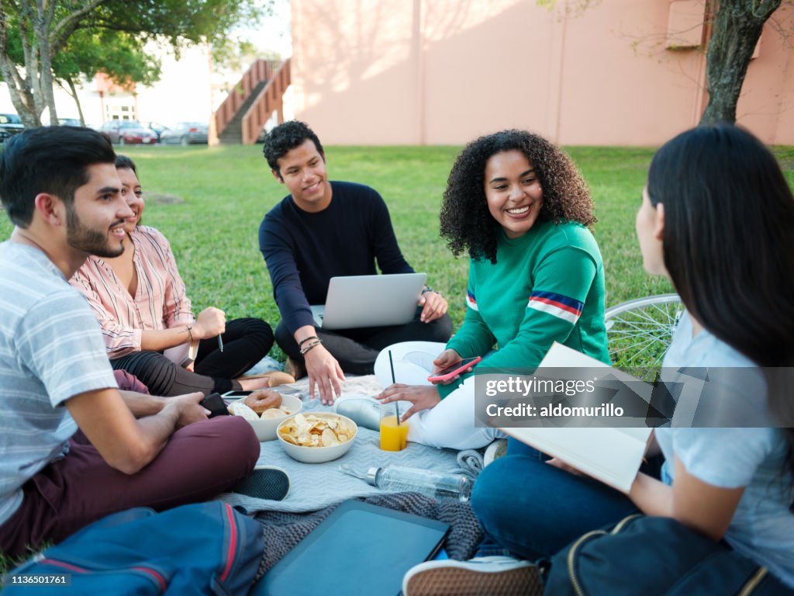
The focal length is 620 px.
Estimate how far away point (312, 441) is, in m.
2.520
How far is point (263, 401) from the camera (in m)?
2.768
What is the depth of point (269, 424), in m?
2.730
